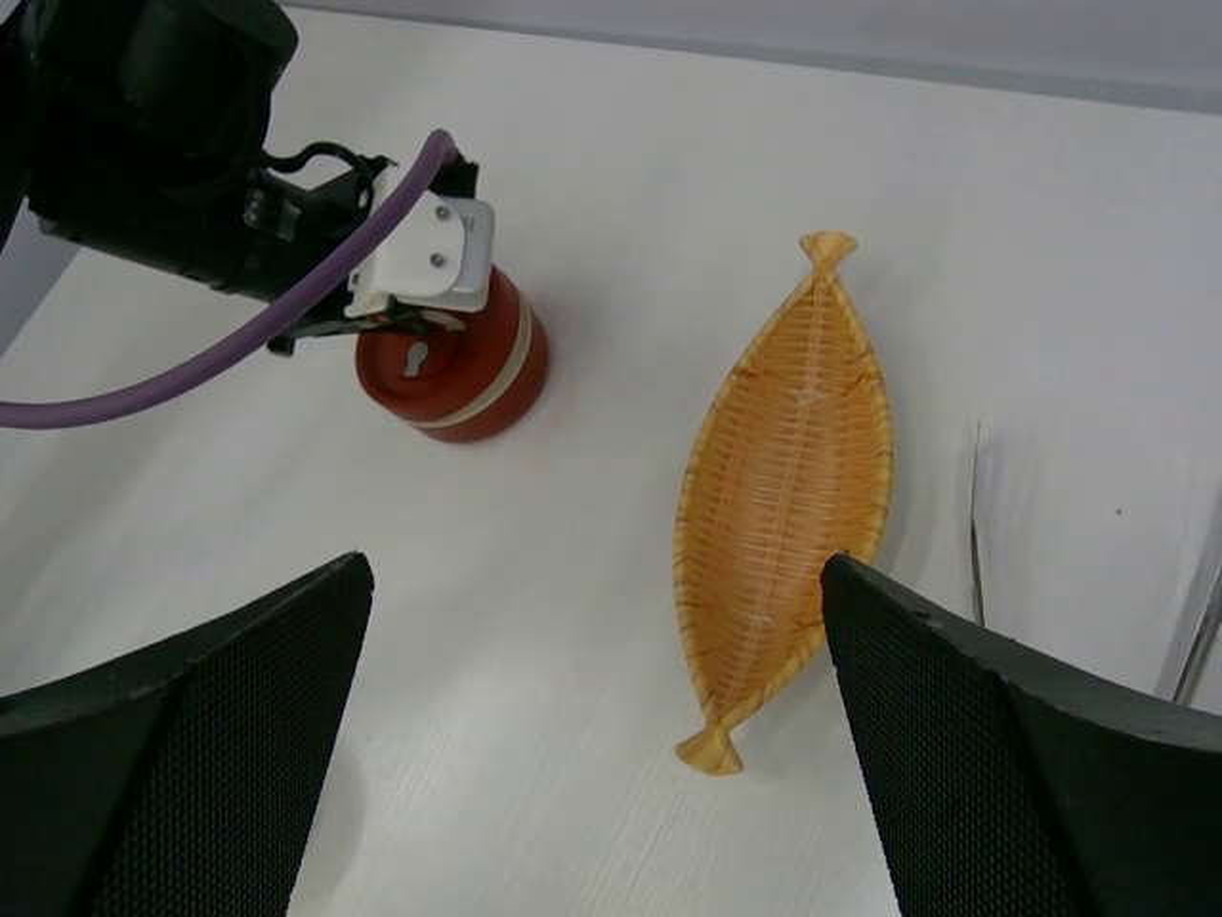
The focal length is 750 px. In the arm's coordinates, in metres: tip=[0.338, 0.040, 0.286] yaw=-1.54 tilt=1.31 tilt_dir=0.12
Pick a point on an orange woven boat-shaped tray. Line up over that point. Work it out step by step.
Orange woven boat-shaped tray: at (787, 482)
Where the gripper would land: (750, 700)
Error right in the picture ≈ 0.025 m
Error up in the picture ≈ 0.120 m
Picture right, in the arm's axes = (cos(yaw), sin(yaw)) = (cos(-1.54), sin(-1.54)) = (0.031, -1.000)
Picture up, in the arm's axes = (-sin(yaw), cos(yaw)) = (1.000, 0.031)
Move = error right × picture right + error up × picture up = 0.025 × (0.031, -1.000) + 0.120 × (1.000, 0.031) = (0.121, -0.021) m
Target = tip + move = (0.338, 0.040) + (0.121, -0.021) = (0.459, 0.019) m
Distance to move = √(0.121² + (-0.021)²) = 0.123 m
Lined up already (within 0.02 m)? 0.123 ≥ 0.02, so no
